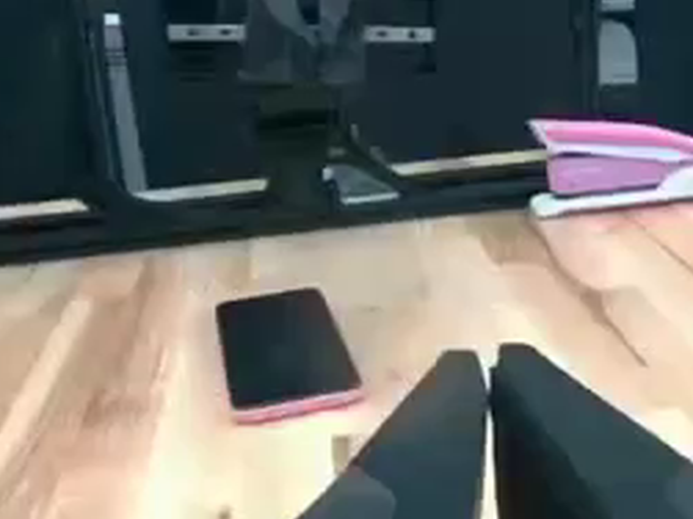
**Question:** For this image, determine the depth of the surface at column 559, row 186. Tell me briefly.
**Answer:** 73.3 centimetres or so.

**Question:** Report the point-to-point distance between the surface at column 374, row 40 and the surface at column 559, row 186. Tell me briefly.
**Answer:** Roughly 23.2 centimetres in a straight line.

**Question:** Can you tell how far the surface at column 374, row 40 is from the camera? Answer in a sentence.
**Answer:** It's 58.6 centimetres away.

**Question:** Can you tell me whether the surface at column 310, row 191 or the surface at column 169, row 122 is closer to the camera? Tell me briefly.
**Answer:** Going with the surface at column 310, row 191.

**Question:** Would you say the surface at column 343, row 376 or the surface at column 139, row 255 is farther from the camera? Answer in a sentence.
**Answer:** The surface at column 139, row 255 is farther.

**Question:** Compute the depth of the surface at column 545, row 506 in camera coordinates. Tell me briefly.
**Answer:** Close to 8.1 centimetres.

